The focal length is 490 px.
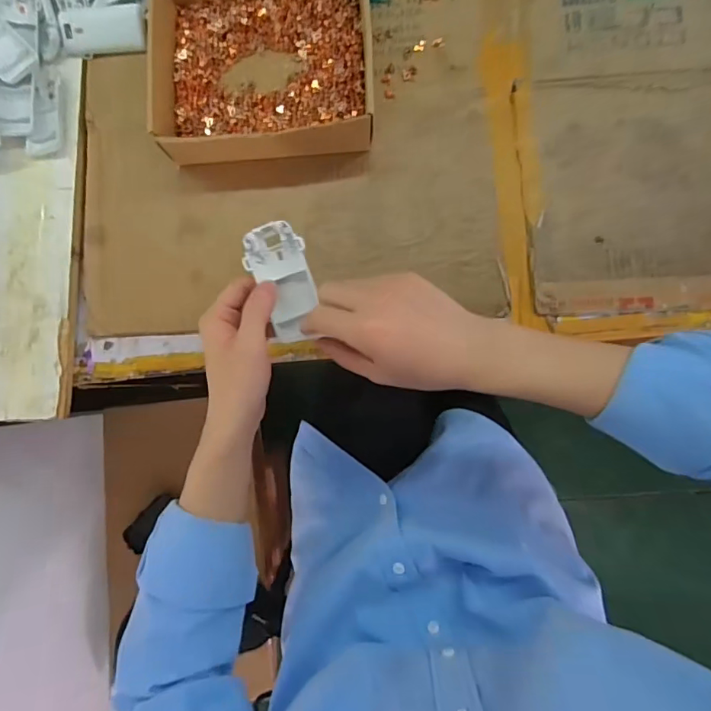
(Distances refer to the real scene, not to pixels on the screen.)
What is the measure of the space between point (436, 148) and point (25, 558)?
0.772m

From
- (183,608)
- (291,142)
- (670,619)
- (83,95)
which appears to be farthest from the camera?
(670,619)

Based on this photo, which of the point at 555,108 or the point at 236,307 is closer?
the point at 236,307

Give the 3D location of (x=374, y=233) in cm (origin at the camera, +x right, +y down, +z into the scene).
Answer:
(1.7, -12.4, 48.5)

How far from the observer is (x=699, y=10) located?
46.7 centimetres

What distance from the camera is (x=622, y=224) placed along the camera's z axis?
47.5 centimetres

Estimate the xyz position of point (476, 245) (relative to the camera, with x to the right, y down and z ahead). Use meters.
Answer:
(0.116, -0.110, 0.484)

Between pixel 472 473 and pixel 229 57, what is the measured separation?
0.499 metres

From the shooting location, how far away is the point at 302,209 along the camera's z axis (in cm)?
48.8

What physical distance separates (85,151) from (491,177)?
0.425 metres

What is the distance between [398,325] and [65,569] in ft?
2.381

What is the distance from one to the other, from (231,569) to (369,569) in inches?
5.25

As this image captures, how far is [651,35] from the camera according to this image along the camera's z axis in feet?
1.552

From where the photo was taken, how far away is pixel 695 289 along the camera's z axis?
47.5 cm

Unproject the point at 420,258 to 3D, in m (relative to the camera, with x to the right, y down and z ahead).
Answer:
(0.062, -0.098, 0.484)

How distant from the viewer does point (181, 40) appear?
467 mm

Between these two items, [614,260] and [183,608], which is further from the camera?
[614,260]

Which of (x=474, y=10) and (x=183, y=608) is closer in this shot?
(x=183, y=608)

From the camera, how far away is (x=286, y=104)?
1.528 ft

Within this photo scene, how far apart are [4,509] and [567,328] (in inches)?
29.38

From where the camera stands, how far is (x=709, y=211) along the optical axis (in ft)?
1.559

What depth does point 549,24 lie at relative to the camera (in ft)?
1.554

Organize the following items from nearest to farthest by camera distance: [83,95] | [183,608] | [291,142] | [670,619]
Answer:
[183,608], [291,142], [83,95], [670,619]
